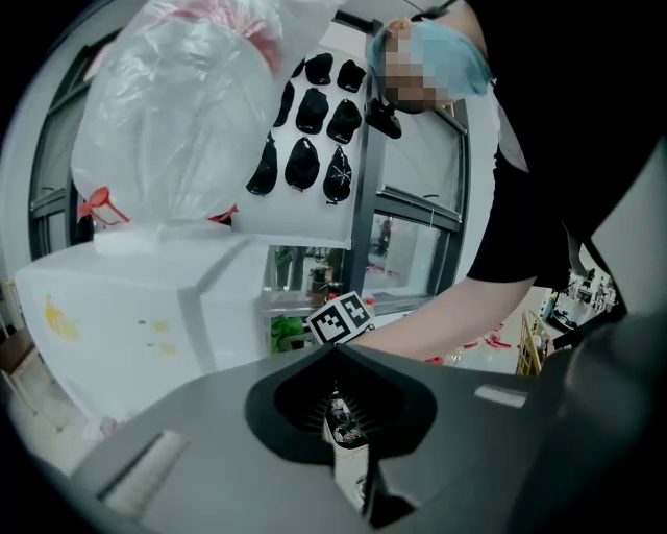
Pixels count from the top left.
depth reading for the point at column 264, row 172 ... 523 mm
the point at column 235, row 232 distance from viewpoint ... 610 mm
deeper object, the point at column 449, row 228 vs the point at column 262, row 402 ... The point at column 449, row 228
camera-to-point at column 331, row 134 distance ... 613 mm
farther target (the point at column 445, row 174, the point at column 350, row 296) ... The point at column 445, row 174
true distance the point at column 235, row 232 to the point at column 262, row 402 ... 720 mm
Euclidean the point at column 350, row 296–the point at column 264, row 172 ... 567 mm
